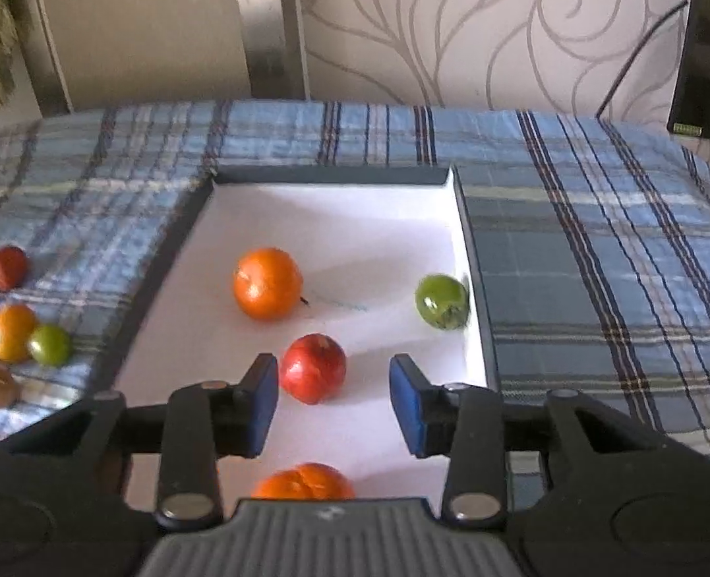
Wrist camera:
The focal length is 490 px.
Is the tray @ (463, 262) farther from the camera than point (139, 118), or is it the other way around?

Point (139, 118).

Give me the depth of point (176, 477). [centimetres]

6.3 centimetres.

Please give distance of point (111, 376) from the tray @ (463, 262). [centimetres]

19.4 centimetres.

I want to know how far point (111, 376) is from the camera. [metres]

0.207 metres.

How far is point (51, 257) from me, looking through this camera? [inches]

13.0 inches.

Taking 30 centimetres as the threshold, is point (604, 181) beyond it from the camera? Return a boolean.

True

